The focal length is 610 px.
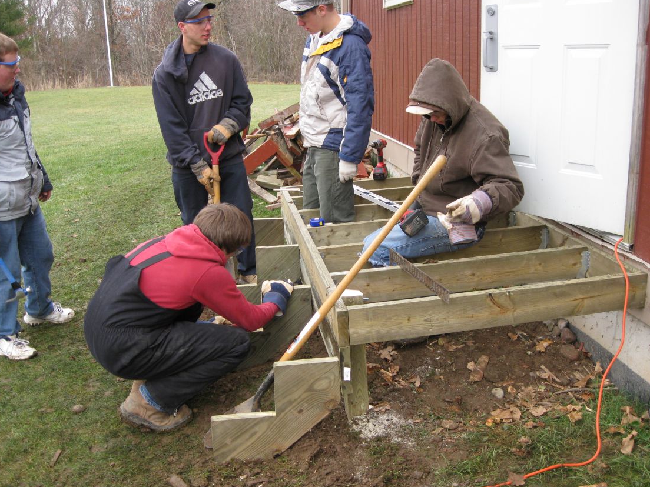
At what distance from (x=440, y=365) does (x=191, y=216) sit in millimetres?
2529

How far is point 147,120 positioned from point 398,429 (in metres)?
18.1

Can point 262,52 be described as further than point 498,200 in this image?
Yes

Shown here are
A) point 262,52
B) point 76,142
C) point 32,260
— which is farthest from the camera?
point 262,52

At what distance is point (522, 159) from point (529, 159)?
0.07m

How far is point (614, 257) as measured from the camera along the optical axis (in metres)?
3.60

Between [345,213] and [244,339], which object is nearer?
[244,339]

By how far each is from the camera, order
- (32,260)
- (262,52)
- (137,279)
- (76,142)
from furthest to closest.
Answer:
(262,52)
(76,142)
(32,260)
(137,279)

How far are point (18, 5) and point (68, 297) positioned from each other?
32580 millimetres

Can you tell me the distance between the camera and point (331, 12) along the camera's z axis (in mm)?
4593

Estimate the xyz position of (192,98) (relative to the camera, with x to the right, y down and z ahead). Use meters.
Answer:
(-1.10, -1.20, 5.03)

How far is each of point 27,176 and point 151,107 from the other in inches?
783

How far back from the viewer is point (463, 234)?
372cm

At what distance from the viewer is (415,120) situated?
282 inches

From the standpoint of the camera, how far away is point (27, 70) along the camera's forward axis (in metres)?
33.5

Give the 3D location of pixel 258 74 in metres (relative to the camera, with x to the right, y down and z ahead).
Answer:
(-3.65, -9.34, 33.62)

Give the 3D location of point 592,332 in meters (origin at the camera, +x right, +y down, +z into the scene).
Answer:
(1.74, 0.58, 3.94)

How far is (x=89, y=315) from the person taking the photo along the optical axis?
11.0 ft

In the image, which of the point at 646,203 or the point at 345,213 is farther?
the point at 345,213

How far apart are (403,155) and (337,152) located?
313 cm

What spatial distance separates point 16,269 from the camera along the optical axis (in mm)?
4489

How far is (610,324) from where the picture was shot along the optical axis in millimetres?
3747

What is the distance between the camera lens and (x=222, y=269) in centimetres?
333
